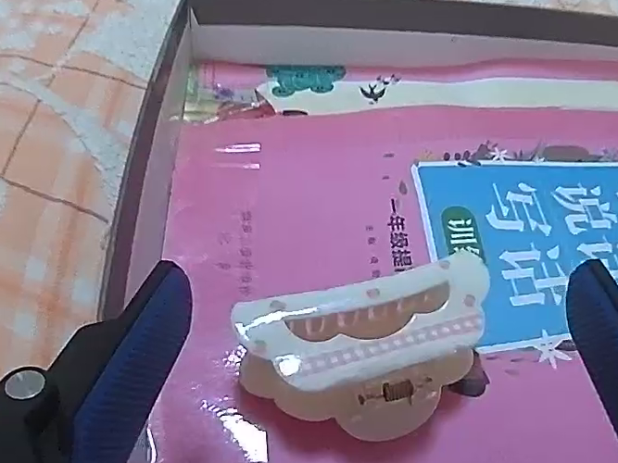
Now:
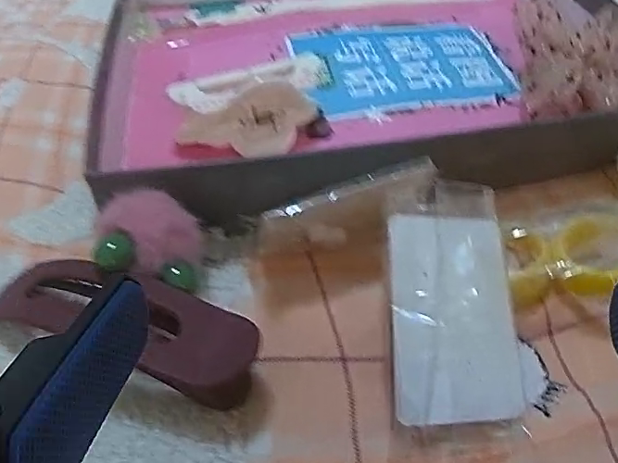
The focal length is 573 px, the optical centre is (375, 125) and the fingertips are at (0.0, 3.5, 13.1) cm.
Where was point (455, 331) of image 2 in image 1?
out of view
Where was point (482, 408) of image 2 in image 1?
out of view
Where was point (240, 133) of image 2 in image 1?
[354, 410]
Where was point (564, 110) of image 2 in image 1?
out of view
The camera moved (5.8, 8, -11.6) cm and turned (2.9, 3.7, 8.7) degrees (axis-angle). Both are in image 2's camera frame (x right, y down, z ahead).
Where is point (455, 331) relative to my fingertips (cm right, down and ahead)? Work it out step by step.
In image 1: out of view, so can't triangulate
Estimated depth ≈ 16.6 cm
Right of the camera ≈ 2.5 cm
Down from the camera ≈ 6.3 cm
Offset = (right, down, depth) - fingertips = (2.5, 6.3, 16.6) - (0.0, 3.5, 13.1) = (2.5, 2.8, 3.5) cm
Between the fingers? no
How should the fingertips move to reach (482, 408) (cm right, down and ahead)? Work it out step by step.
In image 1: out of view, so can't triangulate
Estimated depth ≈ 15.3 cm
Right of the camera ≈ 3.2 cm
Down from the camera ≈ 8.4 cm
Offset = (right, down, depth) - fingertips = (3.2, 8.4, 15.3) - (0.0, 3.5, 13.1) = (3.2, 4.9, 2.2) cm
Between the fingers? no
